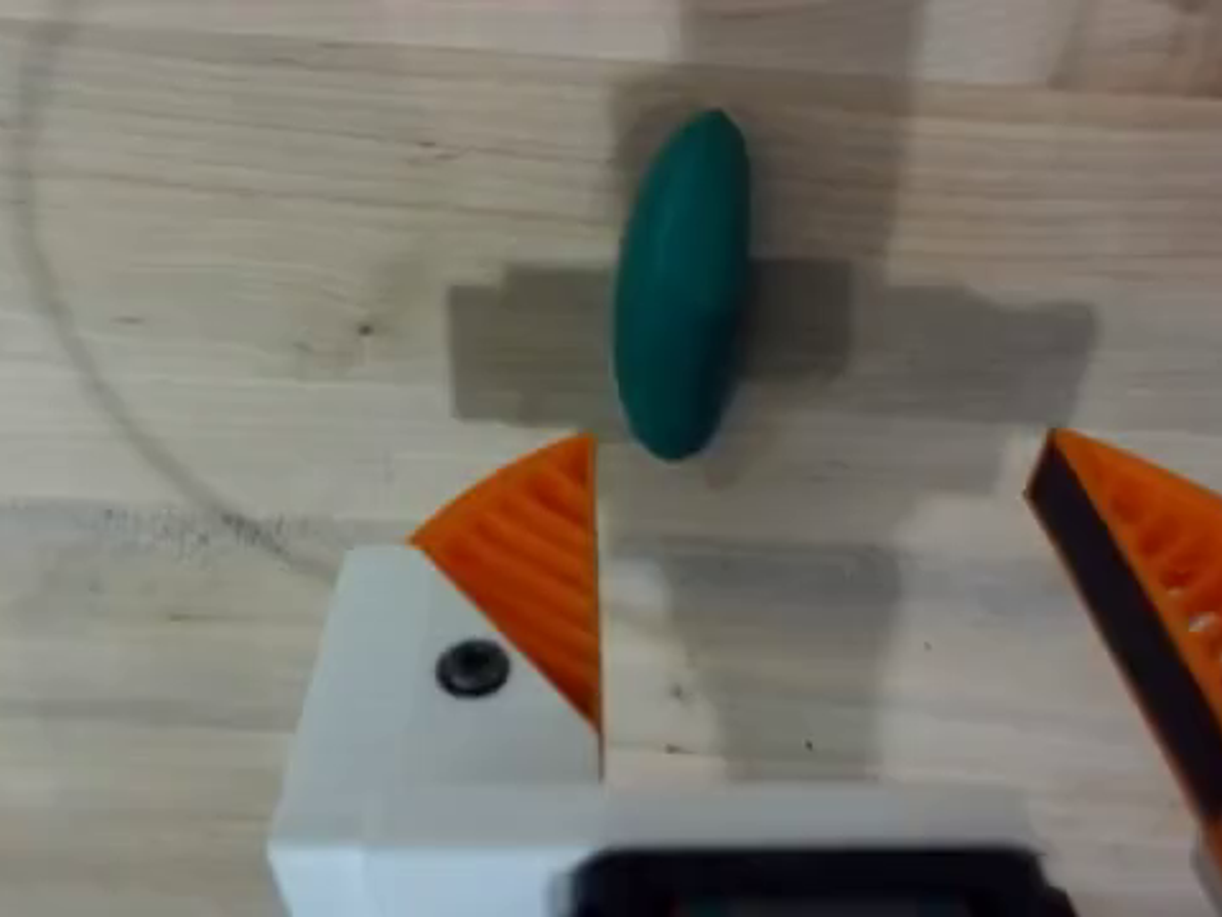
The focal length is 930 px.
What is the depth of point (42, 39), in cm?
24.2
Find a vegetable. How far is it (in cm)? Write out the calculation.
Location: (681, 281)
Opposite edges: (663, 456), (701, 112)
Apparent span = sqrt((701 - 663)^2 + (456 - 112)^2) = 346 px
Actual span: about 8.9 cm
Depth = focal length * actual span / apparent span = 930 * 8.9 / 346 = 23.9 cm
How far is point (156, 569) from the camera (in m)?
0.293
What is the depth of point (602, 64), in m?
0.240
